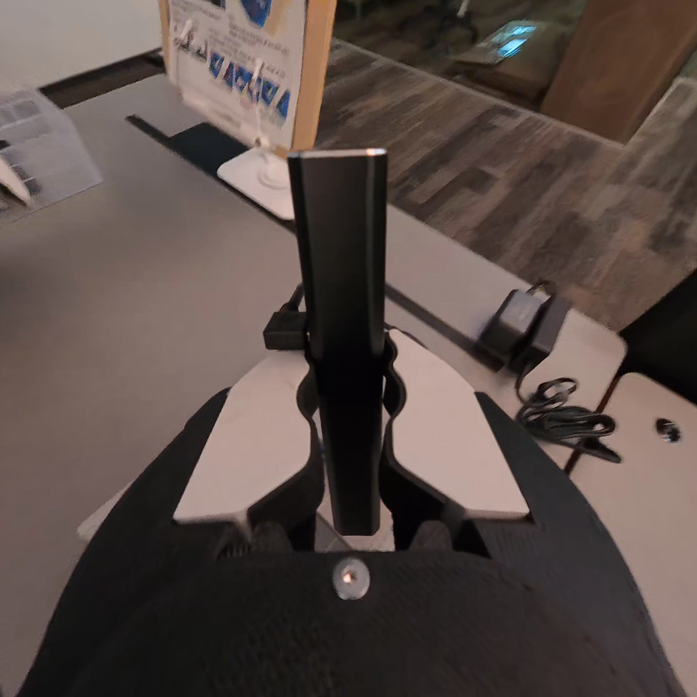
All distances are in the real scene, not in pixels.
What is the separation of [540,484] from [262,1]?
1.833 ft

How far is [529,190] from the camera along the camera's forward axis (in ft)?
5.863

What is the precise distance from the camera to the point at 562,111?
209.0cm

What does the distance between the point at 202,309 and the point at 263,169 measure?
0.342 m

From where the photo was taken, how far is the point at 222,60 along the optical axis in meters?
0.464

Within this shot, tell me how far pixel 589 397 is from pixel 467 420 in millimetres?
454

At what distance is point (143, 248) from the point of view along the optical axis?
0.555m

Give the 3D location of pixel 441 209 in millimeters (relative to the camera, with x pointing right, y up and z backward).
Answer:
(496, 737, -1711)

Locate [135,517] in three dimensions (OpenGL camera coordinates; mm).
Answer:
(-41, -33, -63)

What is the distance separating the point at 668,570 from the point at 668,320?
0.375 meters

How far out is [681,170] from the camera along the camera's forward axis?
1.887m

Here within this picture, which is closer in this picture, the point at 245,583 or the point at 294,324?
the point at 245,583

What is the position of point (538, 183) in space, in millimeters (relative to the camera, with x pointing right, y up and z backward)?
(1082, 941, -1824)

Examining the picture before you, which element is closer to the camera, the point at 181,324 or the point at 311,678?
the point at 311,678

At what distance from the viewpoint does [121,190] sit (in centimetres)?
63.0

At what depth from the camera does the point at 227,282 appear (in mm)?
520

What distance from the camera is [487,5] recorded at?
10.885 ft

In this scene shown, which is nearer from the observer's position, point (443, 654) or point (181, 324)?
point (443, 654)

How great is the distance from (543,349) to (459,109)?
2535mm

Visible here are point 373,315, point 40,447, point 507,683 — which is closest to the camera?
point 507,683

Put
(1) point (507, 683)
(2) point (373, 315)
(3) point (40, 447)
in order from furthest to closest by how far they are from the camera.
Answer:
1. (3) point (40, 447)
2. (2) point (373, 315)
3. (1) point (507, 683)

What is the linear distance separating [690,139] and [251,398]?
3.291 meters

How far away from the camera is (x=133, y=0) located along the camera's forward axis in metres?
2.316
